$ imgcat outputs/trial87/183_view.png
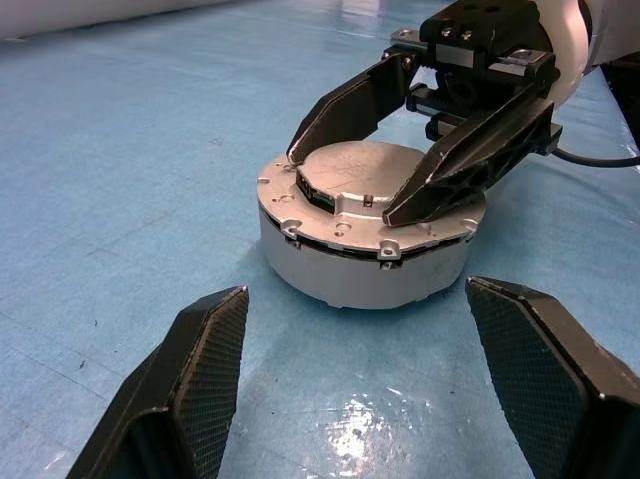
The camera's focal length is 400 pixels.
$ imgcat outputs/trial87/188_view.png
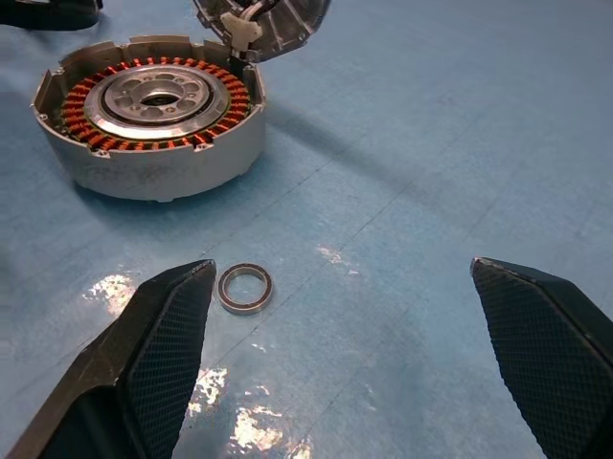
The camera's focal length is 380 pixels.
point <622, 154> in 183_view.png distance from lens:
27 cm
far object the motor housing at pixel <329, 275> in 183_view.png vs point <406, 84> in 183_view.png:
point <406, 84> in 183_view.png
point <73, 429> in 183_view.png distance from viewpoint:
11 cm
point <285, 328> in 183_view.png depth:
14 cm
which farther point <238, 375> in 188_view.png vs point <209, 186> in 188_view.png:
point <209, 186> in 188_view.png
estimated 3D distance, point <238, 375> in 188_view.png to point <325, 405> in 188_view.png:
3 cm
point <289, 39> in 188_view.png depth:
17 cm
